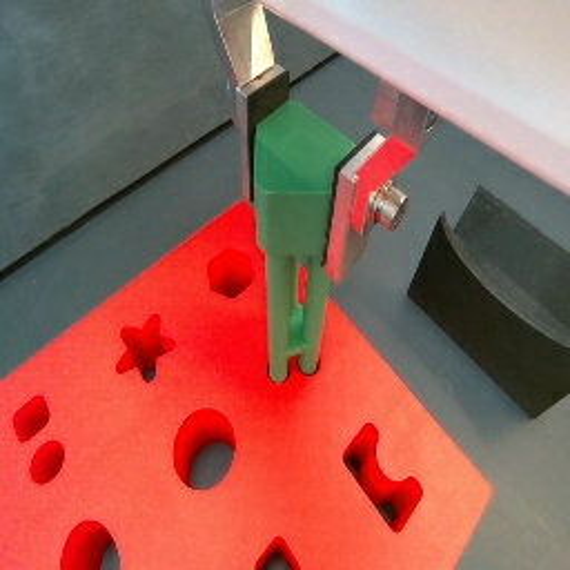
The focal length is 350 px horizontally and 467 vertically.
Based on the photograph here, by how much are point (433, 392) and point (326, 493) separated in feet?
0.419

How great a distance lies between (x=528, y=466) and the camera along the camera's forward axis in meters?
0.251

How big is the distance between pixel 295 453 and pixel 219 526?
0.165ft

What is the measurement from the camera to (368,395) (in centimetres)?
21.7

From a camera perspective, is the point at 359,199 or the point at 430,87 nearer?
the point at 430,87

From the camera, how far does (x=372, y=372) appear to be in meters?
0.223

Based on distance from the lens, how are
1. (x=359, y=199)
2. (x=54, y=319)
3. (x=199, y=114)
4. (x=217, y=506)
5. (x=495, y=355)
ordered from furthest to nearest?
(x=199, y=114) → (x=54, y=319) → (x=495, y=355) → (x=217, y=506) → (x=359, y=199)

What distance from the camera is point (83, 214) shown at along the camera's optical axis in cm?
33.6

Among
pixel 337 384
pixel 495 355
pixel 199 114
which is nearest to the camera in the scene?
pixel 337 384

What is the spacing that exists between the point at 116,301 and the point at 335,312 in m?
0.153

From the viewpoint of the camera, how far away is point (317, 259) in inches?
6.10

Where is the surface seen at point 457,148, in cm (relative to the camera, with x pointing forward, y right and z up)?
(40.8, 21.1, 12.3)

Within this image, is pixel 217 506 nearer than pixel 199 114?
Yes

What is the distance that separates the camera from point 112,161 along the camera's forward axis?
1.127 ft

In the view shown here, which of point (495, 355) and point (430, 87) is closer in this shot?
point (430, 87)

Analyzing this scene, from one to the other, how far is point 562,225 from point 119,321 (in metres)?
0.423

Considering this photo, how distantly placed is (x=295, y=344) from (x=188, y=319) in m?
0.084

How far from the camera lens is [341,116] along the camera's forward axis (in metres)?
0.425

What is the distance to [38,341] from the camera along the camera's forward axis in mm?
284

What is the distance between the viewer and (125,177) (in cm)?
35.3

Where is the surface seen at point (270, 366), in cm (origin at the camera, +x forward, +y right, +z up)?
(20.8, -0.5, -3.5)

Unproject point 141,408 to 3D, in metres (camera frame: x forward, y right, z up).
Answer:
(0.211, -0.083, -0.055)

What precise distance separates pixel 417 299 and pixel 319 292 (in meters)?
0.173
